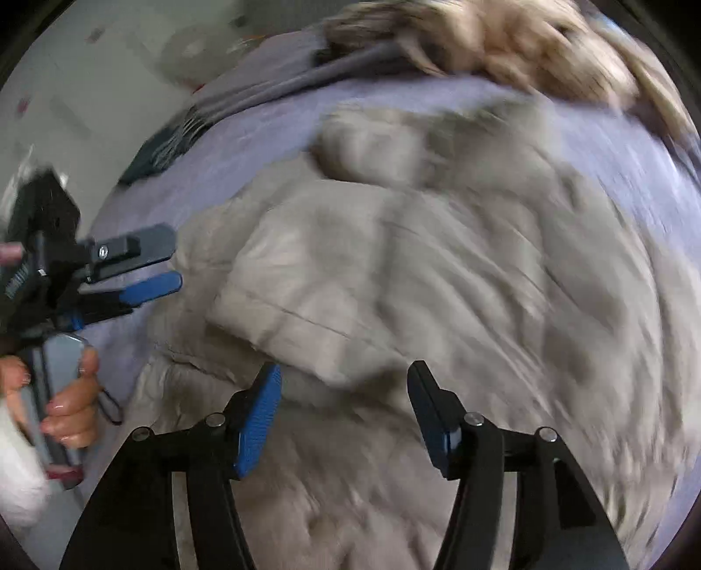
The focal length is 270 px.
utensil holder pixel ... No utensil holder in view
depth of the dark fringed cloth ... 51cm
